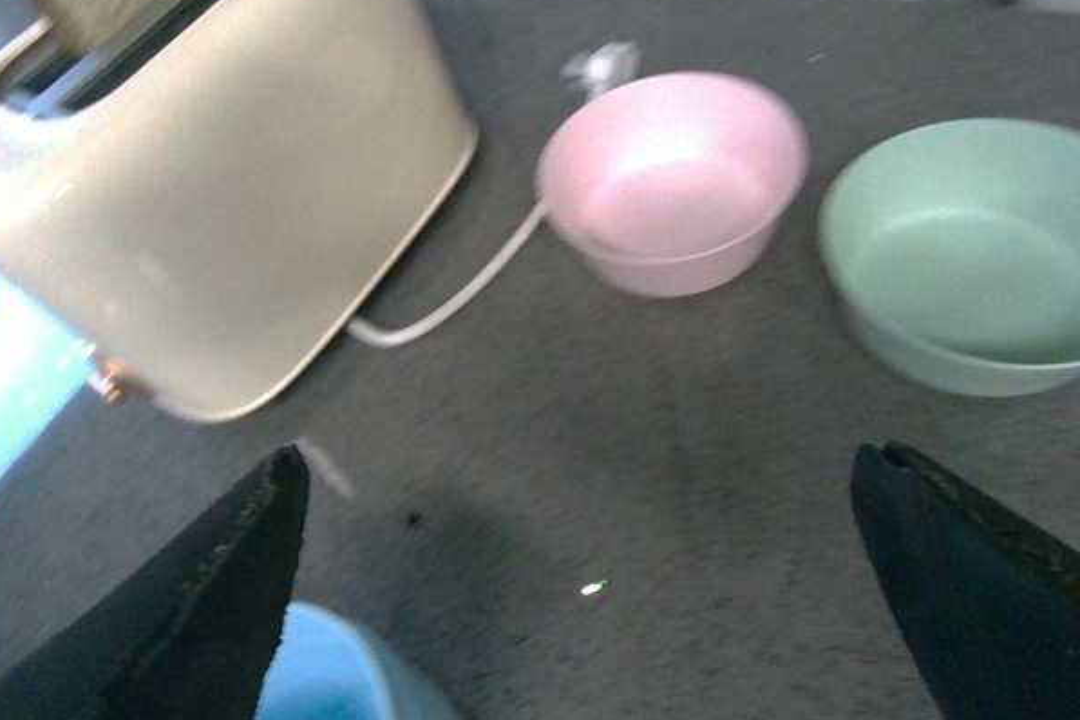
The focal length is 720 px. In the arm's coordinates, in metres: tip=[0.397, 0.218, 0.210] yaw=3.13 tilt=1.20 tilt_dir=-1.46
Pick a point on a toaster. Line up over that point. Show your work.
Toaster: pixel (201, 187)
Spot straight below the gripper: (678, 694)
Gap right in the picture ≈ -0.151 m
Gap up in the picture ≈ 0.160 m
Picture right, in the arm's axes = (cos(yaw), sin(yaw)) = (cos(3.13), sin(3.13)) = (-1.000, 0.012)
Picture up, in the arm's axes = (-sin(yaw), cos(yaw)) = (-0.012, -1.000)
Move = gap right * picture right + gap up * picture up = -0.151 * (-1.000, 0.012) + 0.160 * (-0.012, -1.000) = (0.149, -0.162) m
Goal = tip + move = (0.397, 0.218) + (0.149, -0.162) = (0.546, 0.056) m
Distance to move = sqrt(0.149^2 + (-0.162)^2) = 0.220 m
Lined up before moving (within 0.02 m)? 0.220 >= 0.02, so no
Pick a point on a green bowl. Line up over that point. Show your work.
Green bowl: pixel (948, 228)
Spot straight below the gripper: (678, 694)
Gap right in the picture ≈ 0.141 m
Gap up in the picture ≈ 0.175 m
Picture right, in the arm's axes = (cos(yaw), sin(yaw)) = (cos(3.13), sin(3.13)) = (-1.000, 0.012)
Picture up, in the arm's axes = (-sin(yaw), cos(yaw)) = (-0.012, -1.000)
Move = gap right * picture right + gap up * picture up = 0.141 * (-1.000, 0.012) + 0.175 * (-0.012, -1.000) = (-0.143, -0.173) m
Goal = tip + move = (0.397, 0.218) + (-0.143, -0.173) = (0.254, 0.045) m
Distance to move = sqrt((-0.143)^2 + (-0.173)^2) = 0.224 m
Lined up before moving (within 0.02 m)? 0.224 >= 0.02, so no
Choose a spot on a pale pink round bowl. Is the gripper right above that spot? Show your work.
Pale pink round bowl: pixel (668, 181)
Spot straight below the gripper: (678, 694)
Gap right in the picture ≈ 0.026 m
Gap up in the picture ≈ 0.231 m
Picture right, in the arm's axes = (cos(yaw), sin(yaw)) = (cos(3.13), sin(3.13)) = (-1.000, 0.012)
Picture up, in the arm's axes = (-sin(yaw), cos(yaw)) = (-0.012, -1.000)
Move = gap right * picture right + gap up * picture up = 0.026 * (-1.000, 0.012) + 0.231 * (-0.012, -1.000) = (-0.029, -0.231) m
Goal = tip + move = (0.397, 0.218) + (-0.029, -0.231) = (0.368, -0.013) m
Distance to move = sqrt((-0.029)^2 + (-0.231)^2) = 0.233 m
Lined up (within 0.02 m)? 0.233 >= 0.02, so no
